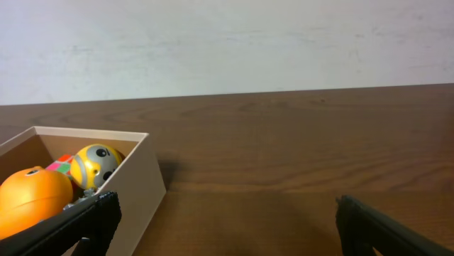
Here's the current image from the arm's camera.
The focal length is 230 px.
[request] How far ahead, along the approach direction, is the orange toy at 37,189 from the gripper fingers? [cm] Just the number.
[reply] 11.0
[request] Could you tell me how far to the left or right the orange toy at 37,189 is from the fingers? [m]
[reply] left: 0.191
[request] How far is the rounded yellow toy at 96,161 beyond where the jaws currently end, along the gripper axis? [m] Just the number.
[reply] 0.158
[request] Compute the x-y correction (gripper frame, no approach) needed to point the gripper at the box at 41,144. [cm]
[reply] left: 26.0, down: 8.5
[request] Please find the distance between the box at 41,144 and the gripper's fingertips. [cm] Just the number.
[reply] 34.4
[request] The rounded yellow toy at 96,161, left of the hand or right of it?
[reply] left
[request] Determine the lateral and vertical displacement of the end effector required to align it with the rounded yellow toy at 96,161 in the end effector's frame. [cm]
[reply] left: 15.3, down: 7.8
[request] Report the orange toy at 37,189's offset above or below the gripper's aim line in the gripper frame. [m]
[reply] down: 0.082
